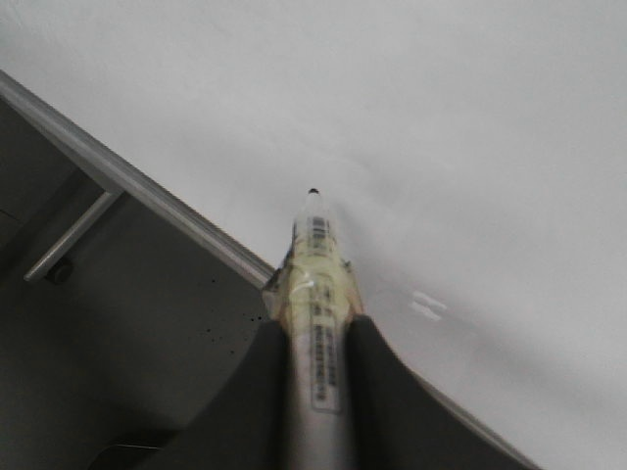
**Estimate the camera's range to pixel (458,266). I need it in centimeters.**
20.5 cm from the camera.

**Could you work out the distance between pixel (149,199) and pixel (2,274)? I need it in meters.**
My estimate is 1.133 m.

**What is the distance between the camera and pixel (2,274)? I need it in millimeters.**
The depth is 1201 mm.

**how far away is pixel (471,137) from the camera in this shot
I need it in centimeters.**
Its depth is about 17.7 cm.

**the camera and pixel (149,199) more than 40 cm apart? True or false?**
false

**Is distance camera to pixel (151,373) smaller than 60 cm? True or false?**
false

